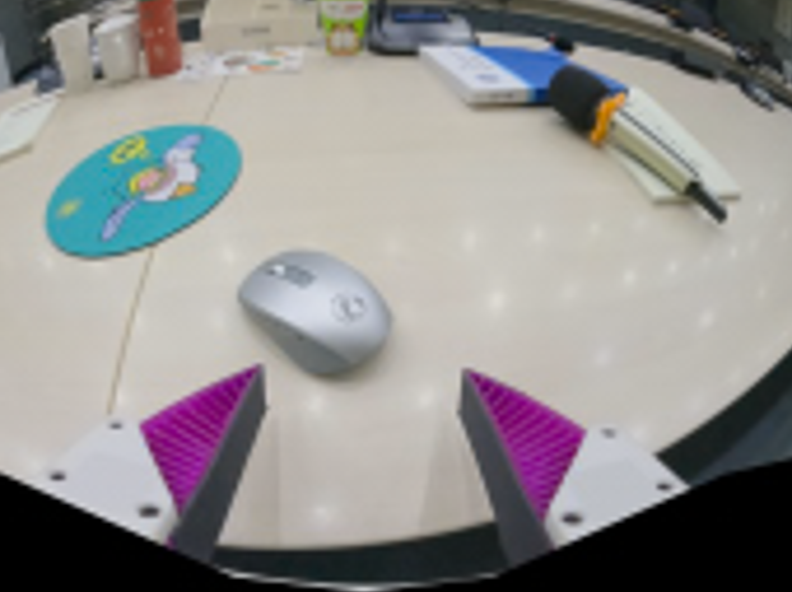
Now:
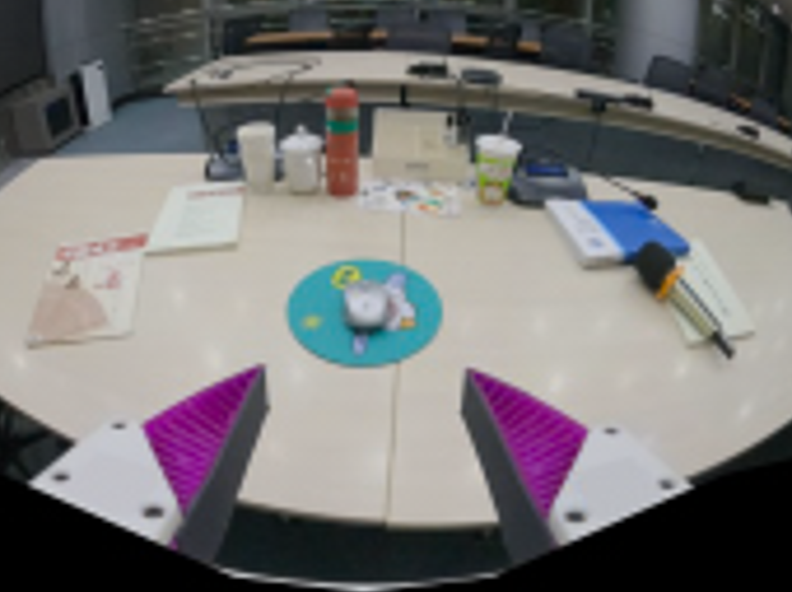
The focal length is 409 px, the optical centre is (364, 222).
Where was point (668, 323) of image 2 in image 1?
[615, 173]
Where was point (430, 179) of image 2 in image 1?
[273, 44]
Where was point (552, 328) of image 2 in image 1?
[417, 178]
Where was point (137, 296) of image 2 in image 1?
out of view
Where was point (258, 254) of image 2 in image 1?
[49, 149]
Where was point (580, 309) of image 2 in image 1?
[466, 154]
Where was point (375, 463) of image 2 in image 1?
[89, 407]
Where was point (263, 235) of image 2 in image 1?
[62, 130]
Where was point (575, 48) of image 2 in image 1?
out of view
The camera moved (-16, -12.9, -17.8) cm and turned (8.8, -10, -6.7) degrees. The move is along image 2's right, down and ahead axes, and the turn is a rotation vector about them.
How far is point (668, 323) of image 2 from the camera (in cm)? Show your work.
In image 1: (615, 173)
Lens distortion: too large to triangulate
Depth by eye ≈ 51.5 cm
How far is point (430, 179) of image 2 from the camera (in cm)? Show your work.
In image 1: (273, 44)
Lens distortion: too large to triangulate
Depth by eye ≈ 92.7 cm
